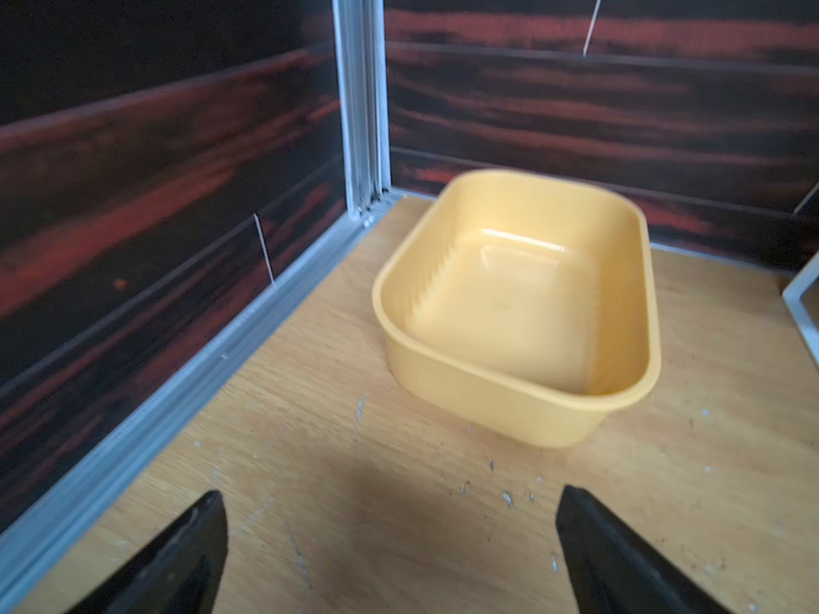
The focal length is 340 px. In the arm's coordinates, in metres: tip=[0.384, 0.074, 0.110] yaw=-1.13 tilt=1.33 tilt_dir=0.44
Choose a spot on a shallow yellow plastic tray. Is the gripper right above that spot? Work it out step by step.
Shallow yellow plastic tray: at (514, 297)
Spot straight below the gripper: (385, 602)
Gap right in the image: about 0.118 m
Gap up in the image: about 0.208 m
Image right, in the arm's axes = (cos(yaw), sin(yaw)) = (cos(-1.13), sin(-1.13)) = (0.427, -0.904)
Image up, in the arm's axes = (-sin(yaw), cos(yaw)) = (0.904, 0.427)
Move = gap right * image right + gap up * image up = 0.118 * (0.427, -0.904) + 0.208 * (0.904, 0.427) = (0.238, -0.018) m
Goal = tip + move = (0.384, 0.074) + (0.238, -0.018) = (0.622, 0.056) m
Length of the move = sqrt(0.238^2 + (-0.018)^2) = 0.239 m
Lined up (within 0.02 m)? 0.239 >= 0.02, so no
